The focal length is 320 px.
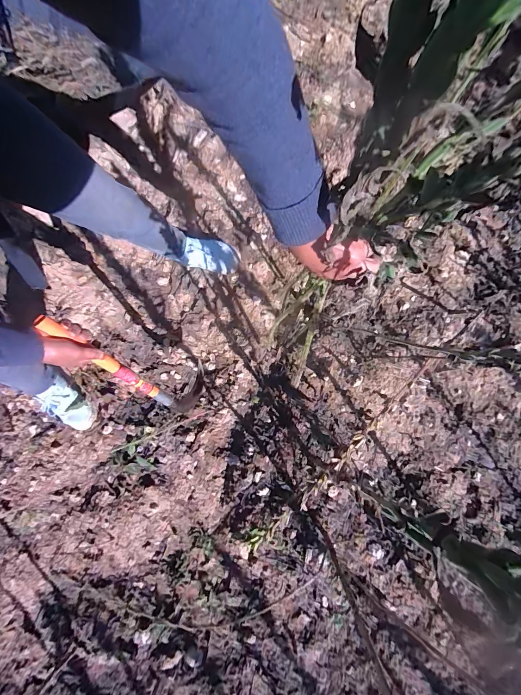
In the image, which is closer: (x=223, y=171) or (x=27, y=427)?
(x=27, y=427)

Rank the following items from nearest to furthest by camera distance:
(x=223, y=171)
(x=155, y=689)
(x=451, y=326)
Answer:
(x=155, y=689) → (x=451, y=326) → (x=223, y=171)

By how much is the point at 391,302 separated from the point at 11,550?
49.64 inches

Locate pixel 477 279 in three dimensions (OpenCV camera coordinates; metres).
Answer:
(0.710, -0.221, 1.034)

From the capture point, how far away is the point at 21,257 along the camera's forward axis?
503 millimetres

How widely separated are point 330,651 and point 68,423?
904mm

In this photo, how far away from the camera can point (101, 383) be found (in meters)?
0.92

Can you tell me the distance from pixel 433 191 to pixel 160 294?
0.88 metres

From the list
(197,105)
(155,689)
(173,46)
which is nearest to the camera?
(173,46)

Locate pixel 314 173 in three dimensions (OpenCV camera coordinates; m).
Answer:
(0.049, -0.157, 0.285)

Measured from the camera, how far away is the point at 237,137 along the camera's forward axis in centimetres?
24.8

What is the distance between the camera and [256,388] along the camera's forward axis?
0.98 metres

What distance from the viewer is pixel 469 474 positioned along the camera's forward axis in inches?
35.55

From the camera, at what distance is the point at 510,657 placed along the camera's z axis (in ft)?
2.49

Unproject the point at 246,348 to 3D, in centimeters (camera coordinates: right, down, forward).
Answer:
(-4.4, 0.2, 98.7)

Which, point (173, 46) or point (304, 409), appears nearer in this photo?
point (173, 46)

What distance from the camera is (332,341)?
1.02 m

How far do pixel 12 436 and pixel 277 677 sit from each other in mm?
905

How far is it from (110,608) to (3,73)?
1462 mm

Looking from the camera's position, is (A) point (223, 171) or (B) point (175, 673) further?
(A) point (223, 171)

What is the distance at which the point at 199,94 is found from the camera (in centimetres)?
21.7

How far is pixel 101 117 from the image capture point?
3.352ft

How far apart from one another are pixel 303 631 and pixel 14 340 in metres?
0.92
